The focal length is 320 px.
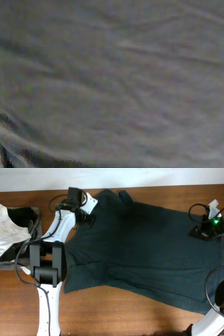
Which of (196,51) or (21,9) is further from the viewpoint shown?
(21,9)

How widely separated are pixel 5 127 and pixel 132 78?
218 mm

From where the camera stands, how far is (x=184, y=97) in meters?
0.264

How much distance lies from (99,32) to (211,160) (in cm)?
15.1

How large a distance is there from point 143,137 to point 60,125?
0.109m

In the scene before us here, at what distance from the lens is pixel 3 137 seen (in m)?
0.443

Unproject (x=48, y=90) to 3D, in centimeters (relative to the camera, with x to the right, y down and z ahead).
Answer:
(-6.7, 0.8, 36.4)

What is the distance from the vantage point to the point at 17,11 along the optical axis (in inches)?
14.21

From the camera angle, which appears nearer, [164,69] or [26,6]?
[164,69]

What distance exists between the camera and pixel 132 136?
30.8 centimetres

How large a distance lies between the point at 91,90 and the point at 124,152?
0.070 m

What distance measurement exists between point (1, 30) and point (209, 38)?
24.6 centimetres

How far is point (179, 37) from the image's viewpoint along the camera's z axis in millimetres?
253

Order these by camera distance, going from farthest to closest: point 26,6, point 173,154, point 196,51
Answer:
point 26,6 → point 173,154 → point 196,51

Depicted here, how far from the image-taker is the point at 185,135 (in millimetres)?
273

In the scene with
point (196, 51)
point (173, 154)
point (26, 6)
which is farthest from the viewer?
point (26, 6)

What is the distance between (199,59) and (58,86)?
0.165m

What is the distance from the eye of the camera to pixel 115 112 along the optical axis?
1.033ft

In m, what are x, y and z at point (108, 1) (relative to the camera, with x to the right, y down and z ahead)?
(-0.001, -0.072, 0.286)

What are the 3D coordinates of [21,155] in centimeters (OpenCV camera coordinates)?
(-11.4, 9.2, 42.9)

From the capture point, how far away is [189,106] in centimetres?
26.3

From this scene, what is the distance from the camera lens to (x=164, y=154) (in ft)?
0.956

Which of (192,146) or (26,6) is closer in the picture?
(192,146)
